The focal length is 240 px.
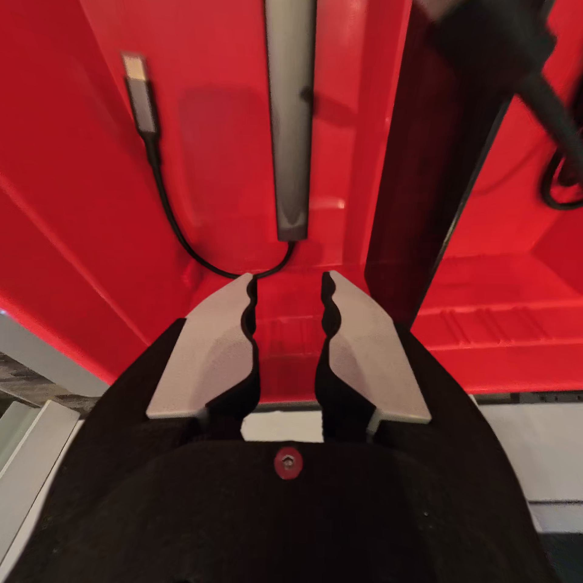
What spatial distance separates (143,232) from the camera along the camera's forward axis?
136 mm

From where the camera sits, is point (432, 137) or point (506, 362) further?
point (506, 362)

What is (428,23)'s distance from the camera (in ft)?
0.291

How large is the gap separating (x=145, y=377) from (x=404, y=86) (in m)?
0.151

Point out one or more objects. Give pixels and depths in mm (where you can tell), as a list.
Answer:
- dark flat wall (410, 189): 105 mm
- thin black cable (174, 222)
- long grey metal hub (290, 126): 119 mm
- big red plastic bin (347, 142): 135 mm

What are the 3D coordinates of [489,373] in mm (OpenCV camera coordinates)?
(110, 46, 136)

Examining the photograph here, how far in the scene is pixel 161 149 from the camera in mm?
135

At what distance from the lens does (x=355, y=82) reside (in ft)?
0.384

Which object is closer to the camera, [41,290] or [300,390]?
[41,290]

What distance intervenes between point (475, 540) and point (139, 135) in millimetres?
192

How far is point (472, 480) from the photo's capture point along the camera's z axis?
2.00 inches

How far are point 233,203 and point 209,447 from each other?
0.141 m

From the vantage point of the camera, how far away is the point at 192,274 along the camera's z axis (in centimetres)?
18.4

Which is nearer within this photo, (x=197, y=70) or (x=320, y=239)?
(x=197, y=70)

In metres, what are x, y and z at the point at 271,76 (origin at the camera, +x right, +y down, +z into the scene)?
(-0.009, -0.093, 0.106)

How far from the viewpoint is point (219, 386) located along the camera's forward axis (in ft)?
0.223

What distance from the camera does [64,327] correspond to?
9.4 centimetres

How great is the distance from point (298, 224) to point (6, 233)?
12.6cm
